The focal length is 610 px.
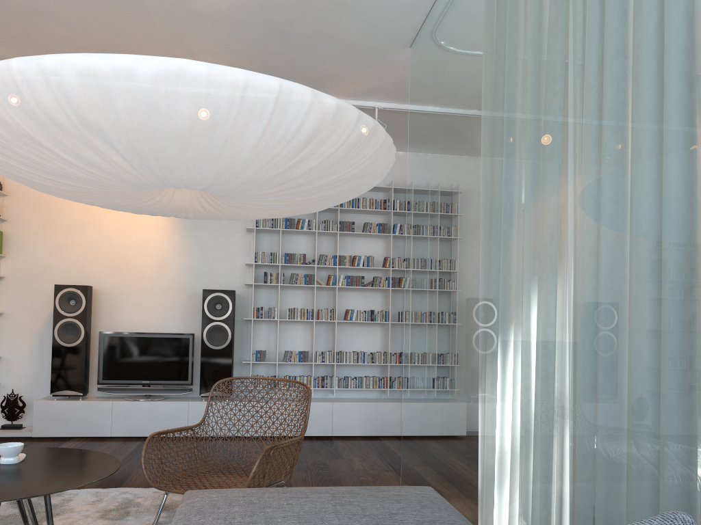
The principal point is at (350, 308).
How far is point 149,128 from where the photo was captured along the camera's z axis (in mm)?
1523

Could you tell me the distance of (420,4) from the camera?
3295 millimetres

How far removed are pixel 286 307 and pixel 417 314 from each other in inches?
102

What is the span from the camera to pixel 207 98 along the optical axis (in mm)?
1468

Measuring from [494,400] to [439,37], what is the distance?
1972 mm

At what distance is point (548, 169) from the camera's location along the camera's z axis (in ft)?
6.27

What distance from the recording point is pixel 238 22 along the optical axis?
354 cm

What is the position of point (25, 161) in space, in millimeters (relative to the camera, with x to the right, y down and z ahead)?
(-941, -424, 1754)

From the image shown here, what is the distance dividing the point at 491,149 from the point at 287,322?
12.2 ft

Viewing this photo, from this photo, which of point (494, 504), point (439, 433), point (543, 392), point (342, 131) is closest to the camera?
point (342, 131)

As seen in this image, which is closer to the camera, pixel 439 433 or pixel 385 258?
pixel 439 433

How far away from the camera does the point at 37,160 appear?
1723 millimetres

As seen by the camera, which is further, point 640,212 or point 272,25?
point 272,25

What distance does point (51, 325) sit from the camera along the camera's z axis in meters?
5.52

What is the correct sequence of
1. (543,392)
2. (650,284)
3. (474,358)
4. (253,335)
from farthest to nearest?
(253,335), (474,358), (543,392), (650,284)

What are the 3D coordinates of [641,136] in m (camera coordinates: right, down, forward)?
(0.69, -0.41, 1.44)

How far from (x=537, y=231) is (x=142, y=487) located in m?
2.93

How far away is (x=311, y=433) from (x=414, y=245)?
256 centimetres

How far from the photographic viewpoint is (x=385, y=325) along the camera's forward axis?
5.96 metres

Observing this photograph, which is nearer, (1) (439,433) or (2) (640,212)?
(2) (640,212)

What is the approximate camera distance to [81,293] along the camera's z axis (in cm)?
526

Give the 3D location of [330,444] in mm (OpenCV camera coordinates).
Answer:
(-175, 1183, 5232)

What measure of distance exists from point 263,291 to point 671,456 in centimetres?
479
